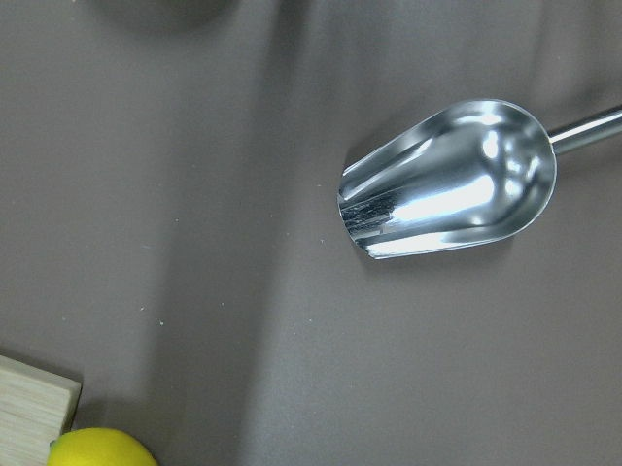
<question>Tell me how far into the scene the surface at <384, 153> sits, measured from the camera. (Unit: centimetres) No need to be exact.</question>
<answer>32 centimetres</answer>
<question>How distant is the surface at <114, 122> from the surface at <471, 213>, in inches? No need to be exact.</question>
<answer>11 inches</answer>
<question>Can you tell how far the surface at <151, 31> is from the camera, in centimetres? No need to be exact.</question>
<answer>34 centimetres</answer>
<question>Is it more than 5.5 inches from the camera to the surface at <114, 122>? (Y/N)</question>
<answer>Y</answer>
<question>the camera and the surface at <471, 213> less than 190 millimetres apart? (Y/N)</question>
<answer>N</answer>
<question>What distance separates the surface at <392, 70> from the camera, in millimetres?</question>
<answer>337 millimetres</answer>
